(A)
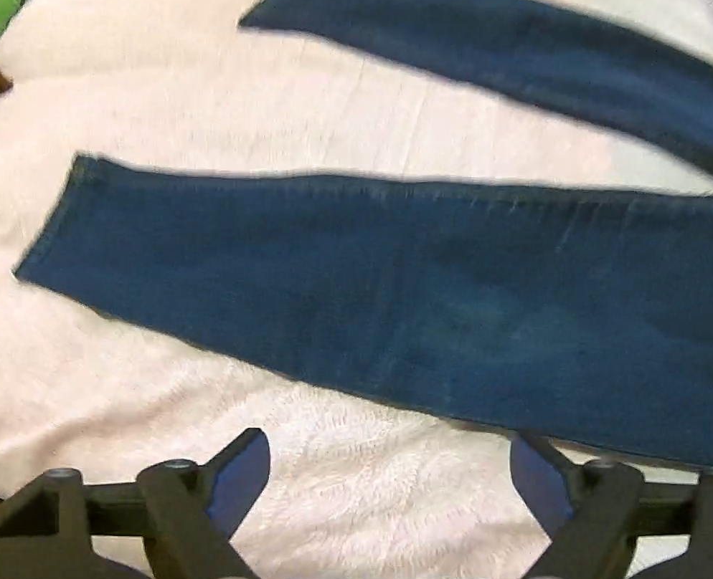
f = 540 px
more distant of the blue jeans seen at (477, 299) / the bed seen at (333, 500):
The blue jeans
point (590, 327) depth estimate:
0.34 meters
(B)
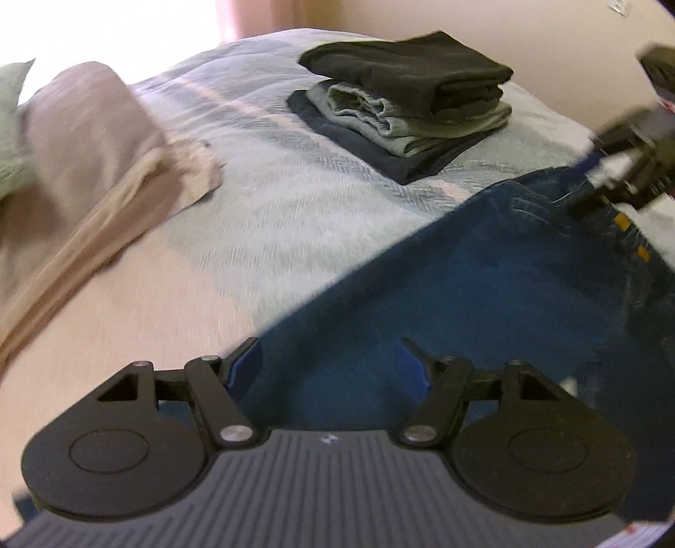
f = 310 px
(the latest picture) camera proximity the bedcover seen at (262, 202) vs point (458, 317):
Point (458, 317)
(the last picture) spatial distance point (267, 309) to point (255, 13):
1.85 meters
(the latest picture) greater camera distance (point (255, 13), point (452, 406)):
Point (255, 13)
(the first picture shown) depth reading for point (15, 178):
0.46 meters
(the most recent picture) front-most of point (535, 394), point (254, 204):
Point (535, 394)
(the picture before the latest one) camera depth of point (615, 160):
0.41 meters
